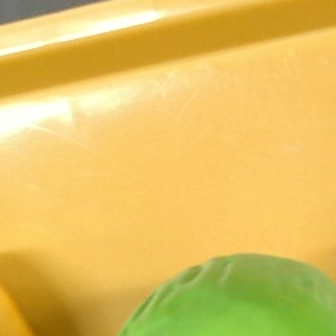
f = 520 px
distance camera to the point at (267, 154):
231 mm.
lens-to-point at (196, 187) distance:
240 mm.
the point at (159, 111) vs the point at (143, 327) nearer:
The point at (143, 327).
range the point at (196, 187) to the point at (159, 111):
39 mm.
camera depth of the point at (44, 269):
259 mm.
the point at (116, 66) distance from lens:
243 mm.
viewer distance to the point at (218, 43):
232 mm.
